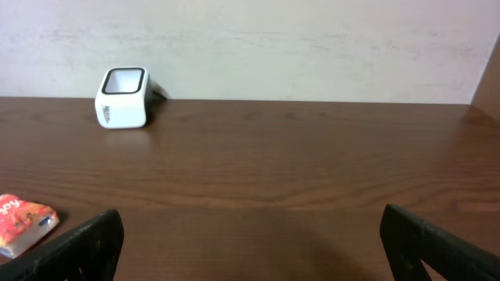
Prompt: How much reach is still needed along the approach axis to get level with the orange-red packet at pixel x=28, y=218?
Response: 12.7 cm

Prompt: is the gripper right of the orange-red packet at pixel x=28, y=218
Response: yes

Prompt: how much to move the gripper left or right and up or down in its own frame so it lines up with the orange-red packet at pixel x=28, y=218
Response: 22.5 cm to the left and 10.9 cm down

